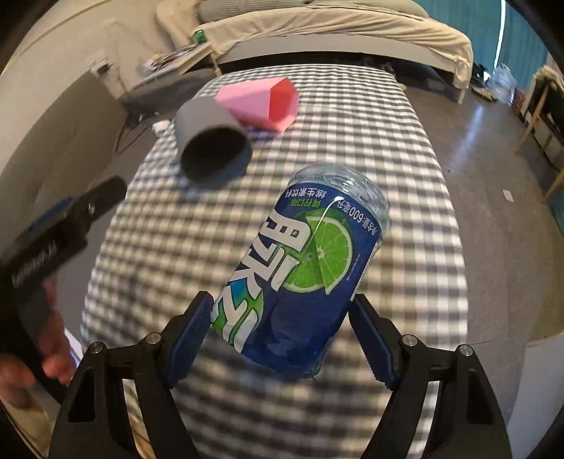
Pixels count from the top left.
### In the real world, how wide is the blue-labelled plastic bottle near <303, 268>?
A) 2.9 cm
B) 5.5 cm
B

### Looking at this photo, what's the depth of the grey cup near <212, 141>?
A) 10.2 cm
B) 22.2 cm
B

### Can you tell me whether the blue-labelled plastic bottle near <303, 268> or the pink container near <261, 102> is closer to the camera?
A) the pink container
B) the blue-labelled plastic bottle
B

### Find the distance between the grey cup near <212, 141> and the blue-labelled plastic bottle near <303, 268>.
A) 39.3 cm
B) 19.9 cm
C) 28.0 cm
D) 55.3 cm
B

